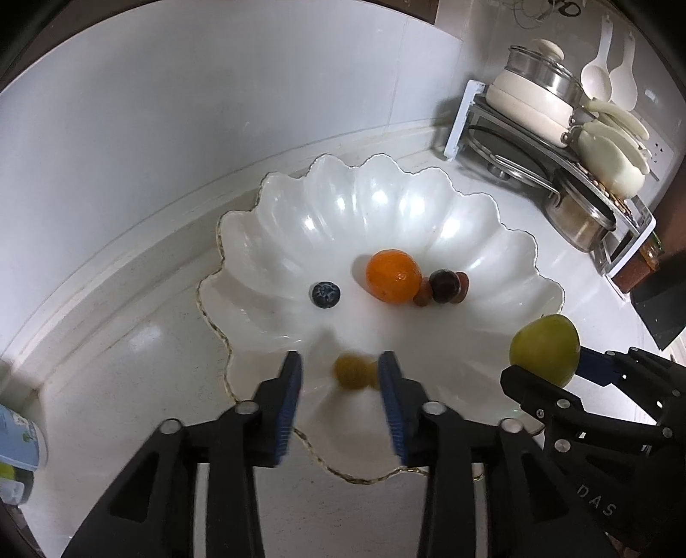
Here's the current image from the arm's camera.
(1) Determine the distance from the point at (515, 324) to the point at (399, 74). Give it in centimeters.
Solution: 34.6
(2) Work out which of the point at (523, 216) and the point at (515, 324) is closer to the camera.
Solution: point at (515, 324)
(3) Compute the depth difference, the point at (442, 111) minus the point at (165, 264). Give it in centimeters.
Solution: 18.6
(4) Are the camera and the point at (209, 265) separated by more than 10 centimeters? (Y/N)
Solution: Y
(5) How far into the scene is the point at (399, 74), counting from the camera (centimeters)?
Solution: 26.8
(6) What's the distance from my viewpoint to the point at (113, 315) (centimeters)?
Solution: 18.9
